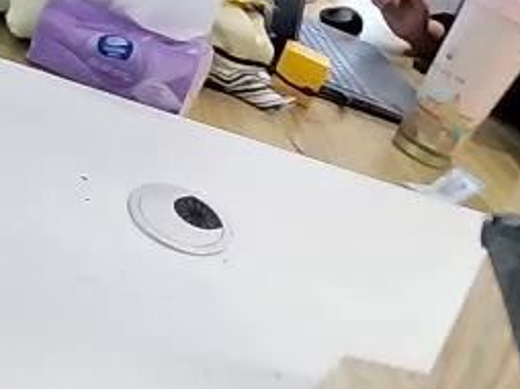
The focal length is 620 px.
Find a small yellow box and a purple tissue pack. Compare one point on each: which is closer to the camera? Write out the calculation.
Small yellow box: at (301, 72), depth ~ 59.3 cm
Purple tissue pack: at (82, 41), depth ~ 42.5 cm
Compare the depths: 42.5 < 59.3
Closer: purple tissue pack
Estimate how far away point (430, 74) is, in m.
0.603
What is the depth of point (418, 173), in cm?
57.2
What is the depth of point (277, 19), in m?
0.670
